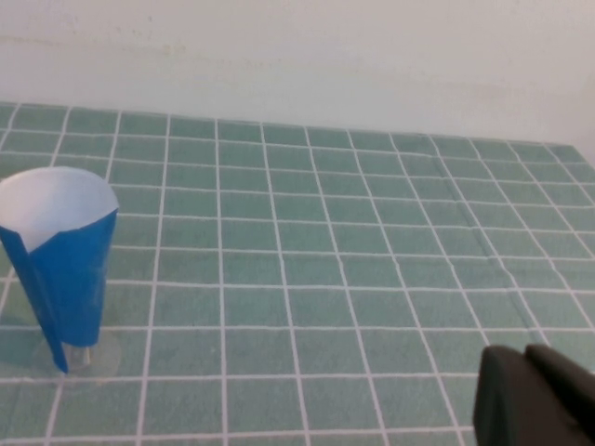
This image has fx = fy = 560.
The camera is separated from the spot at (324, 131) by 64.1 centimetres.
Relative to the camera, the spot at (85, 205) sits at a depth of 30.0 centimetres.
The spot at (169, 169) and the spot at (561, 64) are 45.3 centimetres apart.
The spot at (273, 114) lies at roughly 63.0 centimetres from the camera.
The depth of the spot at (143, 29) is 54.9 centimetres.
